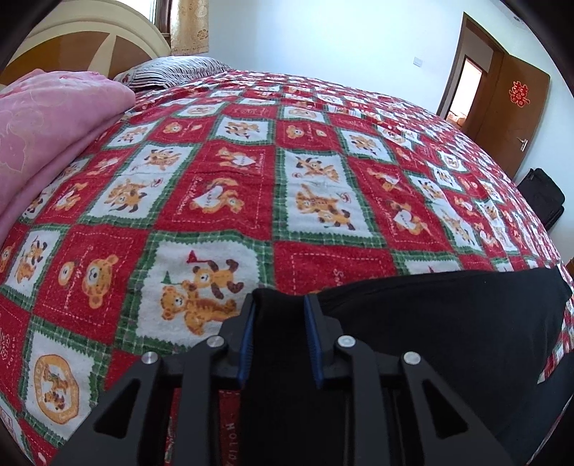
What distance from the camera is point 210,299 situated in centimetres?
12.3

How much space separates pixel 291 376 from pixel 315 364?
0.094 ft

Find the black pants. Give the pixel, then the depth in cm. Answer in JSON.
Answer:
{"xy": [441, 323], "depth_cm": 11.6}

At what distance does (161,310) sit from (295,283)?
86 millimetres

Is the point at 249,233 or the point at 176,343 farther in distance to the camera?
the point at 249,233

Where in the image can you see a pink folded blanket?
(43, 143)

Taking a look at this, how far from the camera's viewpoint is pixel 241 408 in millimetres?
82

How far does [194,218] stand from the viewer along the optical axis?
164 millimetres

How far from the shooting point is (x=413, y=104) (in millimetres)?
1030

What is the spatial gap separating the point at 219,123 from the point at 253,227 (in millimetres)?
233

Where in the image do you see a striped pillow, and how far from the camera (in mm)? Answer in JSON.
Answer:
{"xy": [172, 72], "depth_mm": 555}

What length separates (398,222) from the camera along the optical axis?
0.642 ft

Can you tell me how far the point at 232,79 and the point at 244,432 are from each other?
0.932 metres

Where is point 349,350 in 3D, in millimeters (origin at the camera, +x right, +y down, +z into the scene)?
(24, 37, 68)

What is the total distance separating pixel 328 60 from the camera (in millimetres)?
1438

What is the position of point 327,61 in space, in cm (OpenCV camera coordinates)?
(42.8, -166.6, 145.0)

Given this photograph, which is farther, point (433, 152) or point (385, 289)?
point (433, 152)

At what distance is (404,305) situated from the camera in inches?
4.81

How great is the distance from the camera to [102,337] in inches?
3.60

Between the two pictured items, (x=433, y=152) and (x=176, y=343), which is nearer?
(x=176, y=343)
